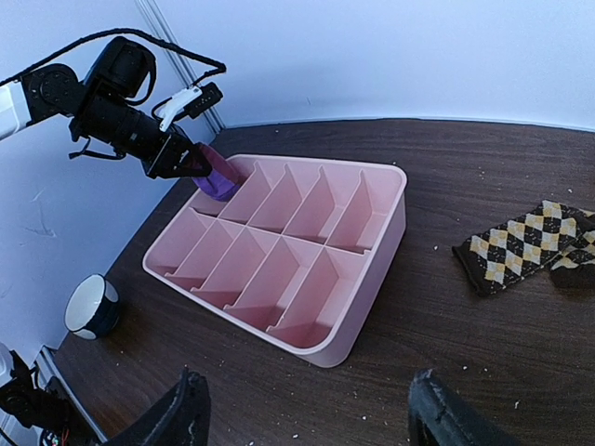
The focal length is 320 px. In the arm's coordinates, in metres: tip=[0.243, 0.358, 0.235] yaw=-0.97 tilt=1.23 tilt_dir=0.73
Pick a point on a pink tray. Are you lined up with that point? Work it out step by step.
Pink tray: at (290, 259)
Where the gripper would land if lowered vertically: (390, 437)
Error right in the image ≈ -0.087 m
Error up in the image ≈ 0.218 m
Image right, in the arm's axes = (cos(yaw), sin(yaw)) = (cos(-0.97), sin(-0.97)) = (0.565, -0.825)
Image up, in the arm's axes = (-sin(yaw), cos(yaw)) = (0.825, 0.565)
Move = error right * image right + error up * image up = -0.087 * (0.565, -0.825) + 0.218 * (0.825, 0.565) = (0.131, 0.195) m
Goal = tip + move = (0.243, 0.358) + (0.131, 0.195) = (0.374, 0.553) m
Length of the move = sqrt(0.131^2 + 0.195^2) = 0.235 m
Lined up (within 0.02 m)? 0.235 >= 0.02, so no
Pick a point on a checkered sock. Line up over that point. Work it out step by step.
Checkered sock: at (498, 255)
Where the gripper would land if lowered vertically: (390, 437)
Error right in the image ≈ 0.159 m
Error up in the image ≈ 0.166 m
Image right, in the arm's axes = (cos(yaw), sin(yaw)) = (cos(-0.97), sin(-0.97)) = (0.565, -0.825)
Image up, in the arm's axes = (-sin(yaw), cos(yaw)) = (0.825, 0.565)
Move = error right * image right + error up * image up = 0.159 * (0.565, -0.825) + 0.166 * (0.825, 0.565) = (0.227, -0.037) m
Goal = tip + move = (0.243, 0.358) + (0.227, -0.037) = (0.470, 0.321) m
Length of the move = sqrt(0.227^2 + (-0.037)^2) = 0.230 m
Already lined up (within 0.02 m)? 0.230 >= 0.02, so no
